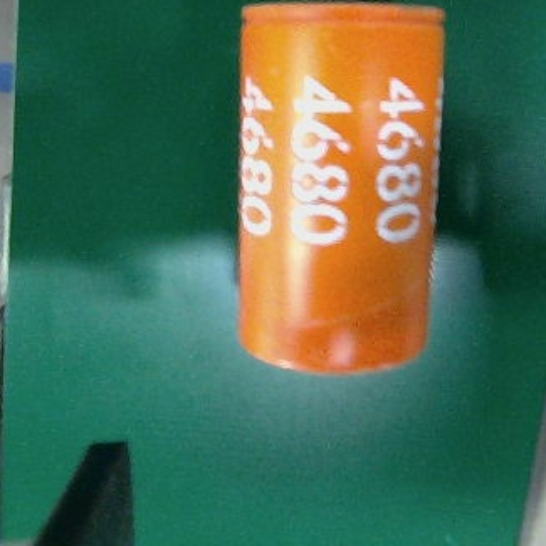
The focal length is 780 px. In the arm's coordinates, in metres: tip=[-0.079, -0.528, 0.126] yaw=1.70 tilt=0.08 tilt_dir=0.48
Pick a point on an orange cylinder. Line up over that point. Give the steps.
Orange cylinder: at (338, 76)
Where the gripper would land: (335, 267)
Offset right in the image ≈ -0.005 m
Offset up in the image ≈ 0.077 m
Image right, in the arm's axes = (cos(yaw), sin(yaw)) = (cos(1.70), sin(1.70)) = (-0.129, 0.992)
Image up, in the arm's axes = (-sin(yaw), cos(yaw)) = (-0.992, -0.129)
Move = offset right × image right + offset up × image up = -0.005 × (-0.129, 0.992) + 0.077 × (-0.992, -0.129) = (-0.076, -0.015) m
Target = tip + move = (-0.079, -0.528) + (-0.076, -0.015) = (-0.155, -0.543) m
Distance to move = √((-0.076)² + (-0.015)²) = 0.077 m
Lined up before moving (within 0.02 m)? 0.077 ≥ 0.02, so no
